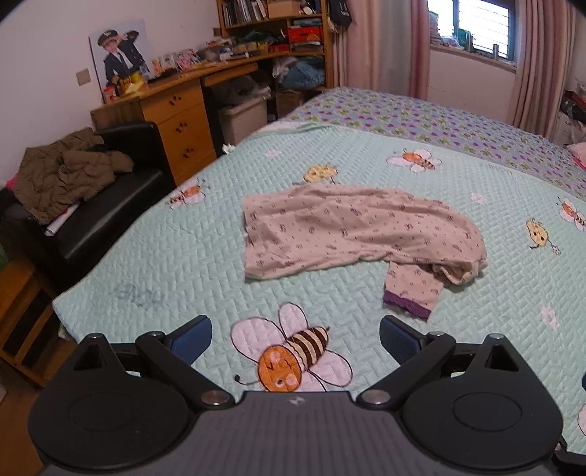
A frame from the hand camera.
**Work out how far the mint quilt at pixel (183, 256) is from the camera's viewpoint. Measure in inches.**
20.3 inches

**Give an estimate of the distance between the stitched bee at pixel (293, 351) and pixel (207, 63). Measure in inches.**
84.4 inches

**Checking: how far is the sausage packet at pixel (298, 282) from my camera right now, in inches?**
not in view

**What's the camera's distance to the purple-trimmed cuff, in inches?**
16.1 inches

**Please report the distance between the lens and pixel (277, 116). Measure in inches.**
87.7 inches

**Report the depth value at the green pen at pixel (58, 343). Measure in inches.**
can't see any green pen

